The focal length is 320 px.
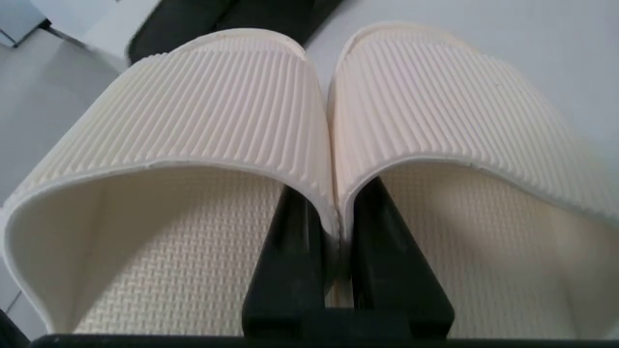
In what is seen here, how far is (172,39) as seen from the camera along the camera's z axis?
1.214 feet

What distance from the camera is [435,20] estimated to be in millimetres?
371

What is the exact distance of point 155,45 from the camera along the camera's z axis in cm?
37.3

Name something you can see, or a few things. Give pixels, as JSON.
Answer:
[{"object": "cream slippers", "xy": [222, 106]}]

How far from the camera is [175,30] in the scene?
0.368 meters

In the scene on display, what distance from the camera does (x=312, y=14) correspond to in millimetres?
403

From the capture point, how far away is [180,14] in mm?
363

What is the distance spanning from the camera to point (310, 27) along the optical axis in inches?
15.54

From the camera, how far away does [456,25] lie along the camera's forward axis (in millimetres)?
366
